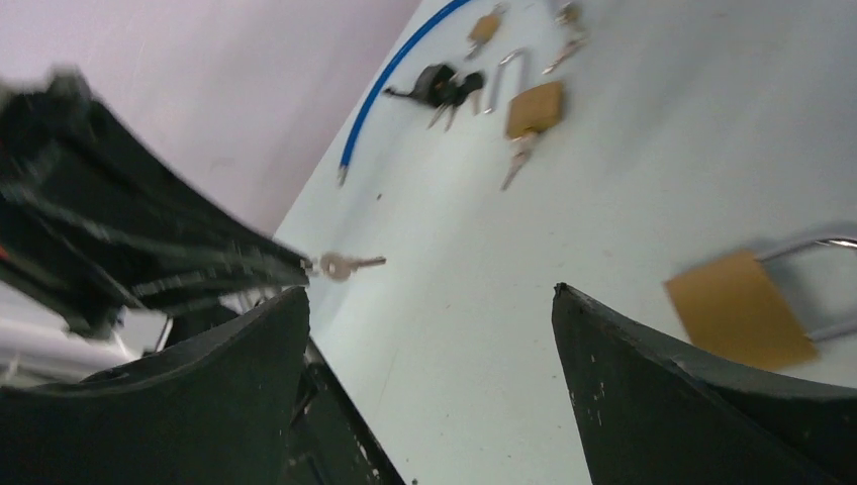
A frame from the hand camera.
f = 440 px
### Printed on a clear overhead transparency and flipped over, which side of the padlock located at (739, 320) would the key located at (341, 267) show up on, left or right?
Right.

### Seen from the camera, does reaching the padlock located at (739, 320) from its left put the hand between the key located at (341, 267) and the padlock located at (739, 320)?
Yes.

